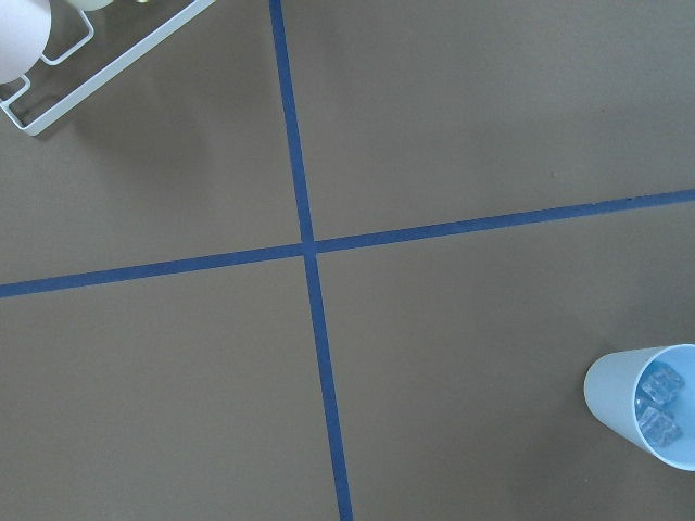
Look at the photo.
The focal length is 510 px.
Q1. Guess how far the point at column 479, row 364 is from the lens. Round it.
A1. 39 centimetres

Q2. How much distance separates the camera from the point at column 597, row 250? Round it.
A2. 41 centimetres

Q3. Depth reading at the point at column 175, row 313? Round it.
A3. 39 centimetres

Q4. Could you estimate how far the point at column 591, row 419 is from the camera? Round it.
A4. 39 centimetres

